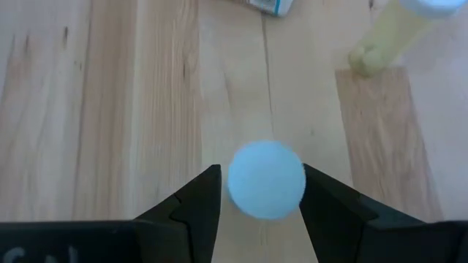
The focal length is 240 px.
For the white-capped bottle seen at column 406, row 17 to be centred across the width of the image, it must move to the left.
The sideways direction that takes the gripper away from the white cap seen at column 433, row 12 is left.
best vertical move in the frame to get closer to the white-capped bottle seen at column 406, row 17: up
